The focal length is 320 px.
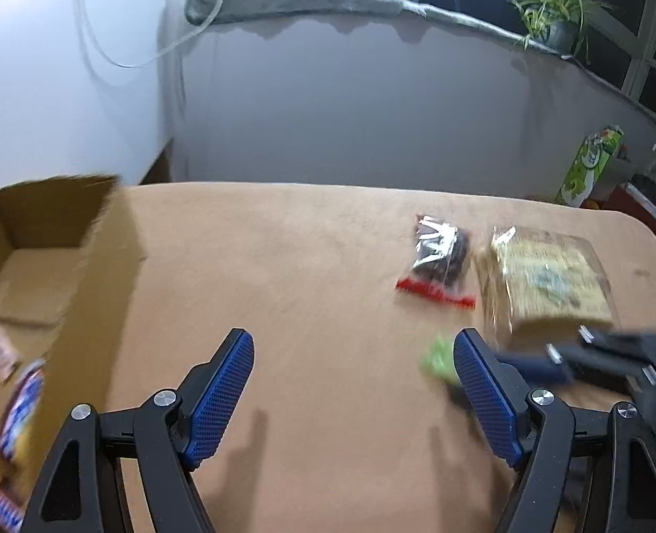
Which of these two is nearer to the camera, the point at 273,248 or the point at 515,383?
the point at 515,383

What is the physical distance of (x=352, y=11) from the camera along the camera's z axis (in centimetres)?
46.3

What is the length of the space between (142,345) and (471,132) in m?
0.76

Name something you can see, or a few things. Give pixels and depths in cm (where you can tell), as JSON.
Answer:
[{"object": "potted plant", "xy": [558, 16], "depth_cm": 41.0}, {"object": "table", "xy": [307, 266], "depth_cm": 22.1}, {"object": "cardboard box", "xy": [64, 213]}]

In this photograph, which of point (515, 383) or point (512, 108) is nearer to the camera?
point (515, 383)

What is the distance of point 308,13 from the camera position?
0.47 meters

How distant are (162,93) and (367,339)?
0.63 meters

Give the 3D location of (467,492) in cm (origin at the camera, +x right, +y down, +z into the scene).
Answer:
(6.7, 11.6, 12.1)

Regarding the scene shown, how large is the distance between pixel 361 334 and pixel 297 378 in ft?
0.15

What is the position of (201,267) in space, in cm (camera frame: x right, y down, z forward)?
(-8.7, 0.2, 20.9)

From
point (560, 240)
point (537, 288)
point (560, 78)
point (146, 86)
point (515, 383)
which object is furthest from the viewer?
point (560, 78)

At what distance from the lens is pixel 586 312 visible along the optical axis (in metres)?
0.16

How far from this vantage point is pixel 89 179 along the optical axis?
6.61 inches

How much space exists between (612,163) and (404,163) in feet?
2.09

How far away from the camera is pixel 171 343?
169mm

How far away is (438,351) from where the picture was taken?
0.18m

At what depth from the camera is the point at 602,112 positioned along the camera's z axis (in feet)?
1.96

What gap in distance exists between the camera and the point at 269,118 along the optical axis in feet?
2.03
